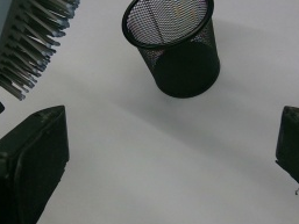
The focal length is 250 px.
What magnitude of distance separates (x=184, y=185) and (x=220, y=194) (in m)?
0.036

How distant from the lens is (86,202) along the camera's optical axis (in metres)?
0.284

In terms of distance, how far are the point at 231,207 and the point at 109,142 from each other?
0.151 meters

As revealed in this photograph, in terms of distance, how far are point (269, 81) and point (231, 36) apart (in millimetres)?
81

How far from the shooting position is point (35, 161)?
0.069 metres

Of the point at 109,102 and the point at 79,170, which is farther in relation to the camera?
the point at 109,102

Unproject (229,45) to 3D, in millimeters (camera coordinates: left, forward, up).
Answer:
(-100, 313, 83)

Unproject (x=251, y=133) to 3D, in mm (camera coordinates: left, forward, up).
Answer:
(-104, 258, -22)

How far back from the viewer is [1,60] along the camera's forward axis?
14.2cm

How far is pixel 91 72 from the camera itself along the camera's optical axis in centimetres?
37.0

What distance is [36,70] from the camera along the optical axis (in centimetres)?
14.4

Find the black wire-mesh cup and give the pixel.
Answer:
[172, 36]

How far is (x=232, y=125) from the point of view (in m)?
0.268

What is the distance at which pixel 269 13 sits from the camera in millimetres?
315

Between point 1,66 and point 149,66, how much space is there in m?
0.158

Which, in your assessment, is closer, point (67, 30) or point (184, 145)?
point (184, 145)

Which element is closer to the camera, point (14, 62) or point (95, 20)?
point (14, 62)

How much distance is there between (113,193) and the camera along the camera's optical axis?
0.278m
